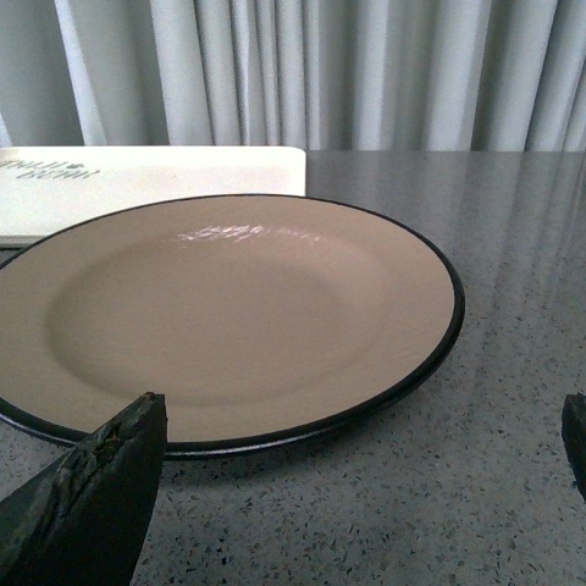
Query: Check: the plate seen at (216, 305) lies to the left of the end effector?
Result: Yes
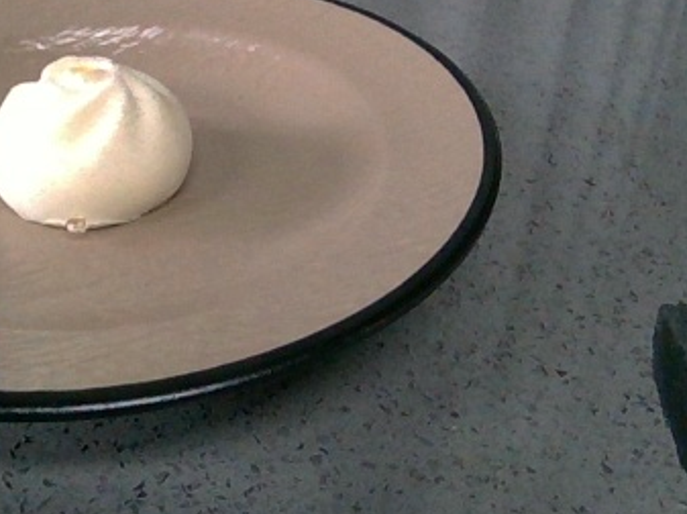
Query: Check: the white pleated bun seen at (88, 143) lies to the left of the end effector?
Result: Yes
